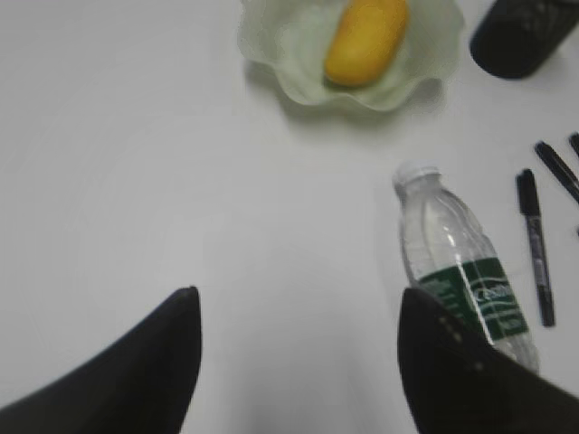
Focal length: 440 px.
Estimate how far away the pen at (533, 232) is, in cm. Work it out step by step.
Actual size: about 13.5 cm
Edges: (523, 171), (549, 325)
Size in pixels = sqrt((549 - 523)^2 + (325 - 171)^2) = 156 px
Depth = focal length * actual size / size in pixels = 440 * 13.5 / 156 = 38.1 cm
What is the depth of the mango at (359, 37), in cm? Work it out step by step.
Actual size: about 6.0 cm
Edges: (336, 29), (395, 51)
Size in pixels = sqrt((395 - 336)^2 + (51 - 29)^2) = 63 px
Depth = focal length * actual size / size in pixels = 440 * 6.0 / 63 = 41.9 cm
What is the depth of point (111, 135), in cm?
39.5
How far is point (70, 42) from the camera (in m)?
0.441
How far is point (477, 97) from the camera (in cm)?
44.9
